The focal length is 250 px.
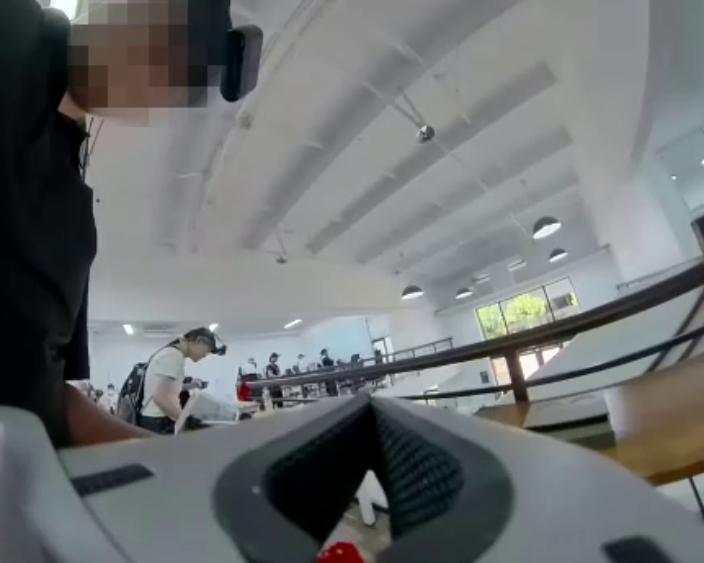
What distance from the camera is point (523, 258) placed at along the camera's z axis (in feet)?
19.088

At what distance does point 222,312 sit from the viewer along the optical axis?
419.3 cm

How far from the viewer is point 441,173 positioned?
384.7 centimetres

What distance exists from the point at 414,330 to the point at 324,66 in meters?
5.934

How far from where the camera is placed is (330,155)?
3035mm

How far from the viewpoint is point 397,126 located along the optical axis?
2.916 m

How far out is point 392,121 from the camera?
282.7cm

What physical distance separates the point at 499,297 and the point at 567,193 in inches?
129.26

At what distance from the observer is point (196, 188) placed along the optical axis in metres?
2.893

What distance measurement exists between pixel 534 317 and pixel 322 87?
6.902m

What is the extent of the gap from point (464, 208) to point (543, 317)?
12.403 ft

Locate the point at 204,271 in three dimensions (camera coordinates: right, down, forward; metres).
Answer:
(-2.657, -0.172, 4.195)

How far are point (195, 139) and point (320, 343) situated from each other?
15.749 ft

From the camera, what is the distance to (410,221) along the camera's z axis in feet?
17.095

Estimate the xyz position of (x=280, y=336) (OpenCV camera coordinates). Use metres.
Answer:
(-1.665, 1.271, 5.583)

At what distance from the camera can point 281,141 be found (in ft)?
9.220

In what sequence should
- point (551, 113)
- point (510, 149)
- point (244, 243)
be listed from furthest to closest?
point (244, 243) > point (510, 149) > point (551, 113)

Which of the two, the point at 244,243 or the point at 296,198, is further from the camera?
the point at 244,243

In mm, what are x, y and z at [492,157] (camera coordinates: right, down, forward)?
(2363, -2156, 3540)

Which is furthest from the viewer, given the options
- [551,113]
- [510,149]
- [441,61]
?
[510,149]

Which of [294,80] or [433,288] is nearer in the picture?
[294,80]

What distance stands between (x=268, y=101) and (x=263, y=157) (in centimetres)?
82.3

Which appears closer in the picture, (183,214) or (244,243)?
(183,214)
